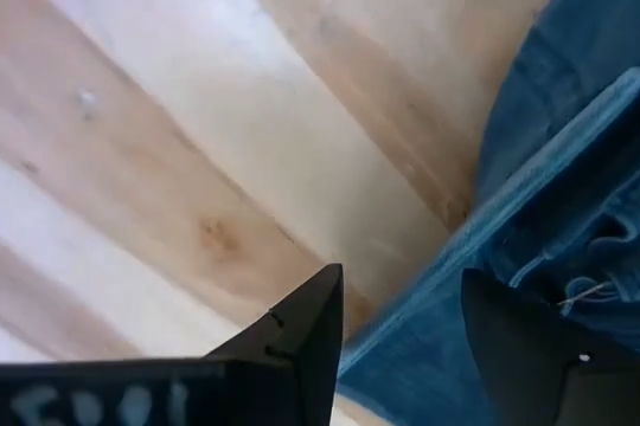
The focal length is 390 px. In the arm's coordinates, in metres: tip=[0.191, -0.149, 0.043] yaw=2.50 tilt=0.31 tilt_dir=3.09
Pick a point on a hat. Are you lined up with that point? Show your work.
Hat: pixel (607, 178)
Going straight down, the gripper lands at: (370, 246)
Offset right in the image ≈ 0.065 m
Offset up in the image ≈ 0.028 m
Image right, in the arm's axes = (cos(yaw), sin(yaw)) = (cos(2.50), sin(2.50)) = (-0.801, 0.598)
Image up, in the arm's axes = (-sin(yaw), cos(yaw)) = (-0.598, -0.801)
Move = offset right * image right + offset up * image up = 0.065 * (-0.801, 0.598) + 0.028 * (-0.598, -0.801) = (-0.069, 0.016) m
Goal = tip + move = (0.191, -0.149) + (-0.069, 0.016) = (0.122, -0.133) m
Distance to move = sqrt((-0.069)^2 + 0.016^2) = 0.071 m
Lined up (within 0.02 m)? 0.071 >= 0.02, so no
